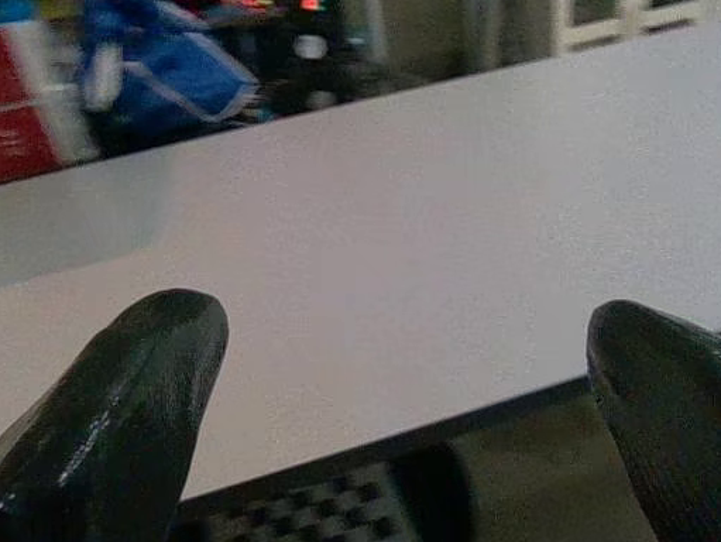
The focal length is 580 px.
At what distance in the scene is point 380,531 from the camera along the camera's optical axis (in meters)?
0.749

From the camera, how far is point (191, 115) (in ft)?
3.044

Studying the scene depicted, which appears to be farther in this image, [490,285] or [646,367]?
[490,285]

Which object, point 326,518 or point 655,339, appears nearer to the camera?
point 655,339

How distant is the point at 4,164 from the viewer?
2.803 feet

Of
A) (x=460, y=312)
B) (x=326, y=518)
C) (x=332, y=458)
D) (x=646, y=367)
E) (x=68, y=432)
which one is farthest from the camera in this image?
(x=326, y=518)

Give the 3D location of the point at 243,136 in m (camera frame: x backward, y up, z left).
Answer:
(-0.840, 0.197, 0.171)

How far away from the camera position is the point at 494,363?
31.7 cm

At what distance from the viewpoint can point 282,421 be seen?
0.304m

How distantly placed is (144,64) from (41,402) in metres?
0.943

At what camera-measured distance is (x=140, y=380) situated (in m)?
0.070

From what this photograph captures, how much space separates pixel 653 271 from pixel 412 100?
1.902 feet

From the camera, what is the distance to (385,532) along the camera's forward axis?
746mm

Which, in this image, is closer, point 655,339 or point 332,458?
point 655,339

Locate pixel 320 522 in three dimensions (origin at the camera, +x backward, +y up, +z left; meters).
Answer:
(-0.773, -0.339, 0.053)

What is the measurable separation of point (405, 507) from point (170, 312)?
76.4cm

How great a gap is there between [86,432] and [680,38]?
1125 millimetres

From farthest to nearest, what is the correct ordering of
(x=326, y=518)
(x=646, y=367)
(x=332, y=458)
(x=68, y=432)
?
1. (x=326, y=518)
2. (x=332, y=458)
3. (x=646, y=367)
4. (x=68, y=432)

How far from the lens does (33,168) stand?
0.861 meters

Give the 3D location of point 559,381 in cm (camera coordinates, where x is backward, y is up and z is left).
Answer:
(-29.8, -5.7, -10.3)

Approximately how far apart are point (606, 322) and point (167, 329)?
7.2cm

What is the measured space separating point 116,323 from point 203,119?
91.8 cm

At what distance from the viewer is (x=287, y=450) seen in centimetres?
28.6
